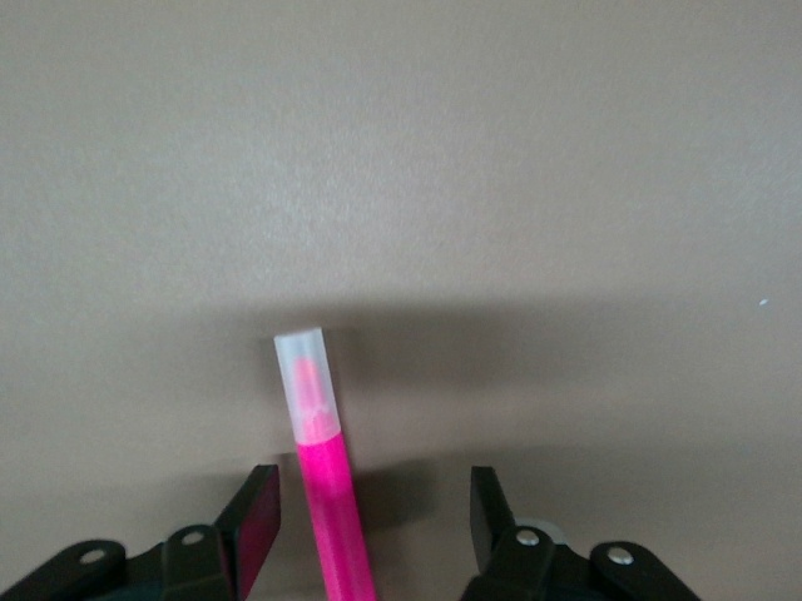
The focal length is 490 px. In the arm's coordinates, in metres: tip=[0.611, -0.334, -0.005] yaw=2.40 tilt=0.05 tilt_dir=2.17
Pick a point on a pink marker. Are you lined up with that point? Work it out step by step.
Pink marker: at (323, 502)
Where the gripper would land: (374, 487)
Offset right in the image ~ -0.016 m
Offset up in the image ~ 0.000 m
Image right, in the arm's axes = (cos(yaw), sin(yaw)) = (cos(2.40), sin(2.40)) = (-0.737, 0.675)
Image up, in the arm's axes = (-sin(yaw), cos(yaw)) = (-0.675, -0.737)
Move = offset right * image right + offset up * image up = -0.016 * (-0.737, 0.675) + 0.000 * (-0.675, -0.737) = (0.012, -0.011) m
Target = tip + move = (0.611, -0.334) + (0.012, -0.011) = (0.623, -0.345) m
Distance to move = sqrt(0.012**2 + (-0.011)**2) = 0.016 m
Lined up (within 0.02 m)? 0.016 < 0.02, so yes
